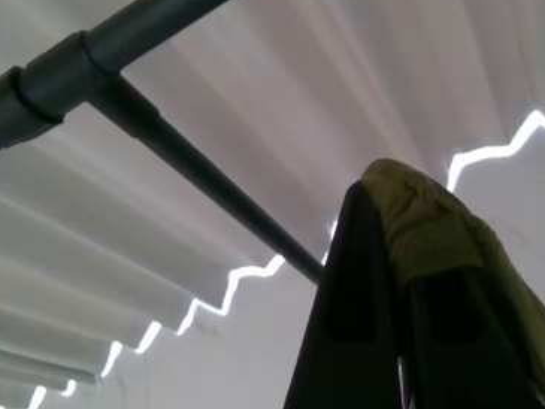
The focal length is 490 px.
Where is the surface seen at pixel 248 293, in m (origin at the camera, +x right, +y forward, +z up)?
(-0.067, 1.574, -0.283)

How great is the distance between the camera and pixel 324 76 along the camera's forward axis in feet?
3.530

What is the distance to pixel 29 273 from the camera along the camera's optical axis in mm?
1378

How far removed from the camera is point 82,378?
68.43 inches

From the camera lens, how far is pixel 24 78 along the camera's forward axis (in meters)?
0.292

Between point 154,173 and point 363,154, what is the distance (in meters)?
0.528

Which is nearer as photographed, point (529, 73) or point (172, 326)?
point (529, 73)

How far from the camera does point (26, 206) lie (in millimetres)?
1207

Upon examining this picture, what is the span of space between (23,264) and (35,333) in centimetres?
33.3

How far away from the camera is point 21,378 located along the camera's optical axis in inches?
67.09

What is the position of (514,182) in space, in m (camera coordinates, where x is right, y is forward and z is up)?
(0.677, 1.264, 0.061)

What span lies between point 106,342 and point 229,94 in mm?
1037

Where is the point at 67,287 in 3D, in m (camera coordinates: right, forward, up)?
(-0.561, 1.443, -0.231)

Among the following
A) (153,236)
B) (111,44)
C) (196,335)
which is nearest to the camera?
(111,44)

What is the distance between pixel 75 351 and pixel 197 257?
0.552m

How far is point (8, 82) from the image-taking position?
0.293m

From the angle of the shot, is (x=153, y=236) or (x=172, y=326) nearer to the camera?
(x=153, y=236)

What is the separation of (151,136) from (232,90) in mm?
762

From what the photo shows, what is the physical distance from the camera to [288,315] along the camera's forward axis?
1455 millimetres

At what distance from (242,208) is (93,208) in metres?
0.944

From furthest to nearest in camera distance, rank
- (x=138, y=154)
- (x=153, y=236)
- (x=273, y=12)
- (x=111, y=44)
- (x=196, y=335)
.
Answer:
(x=196, y=335) > (x=153, y=236) > (x=138, y=154) > (x=273, y=12) > (x=111, y=44)

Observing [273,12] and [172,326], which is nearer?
[273,12]

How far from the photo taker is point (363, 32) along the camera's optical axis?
0.994m
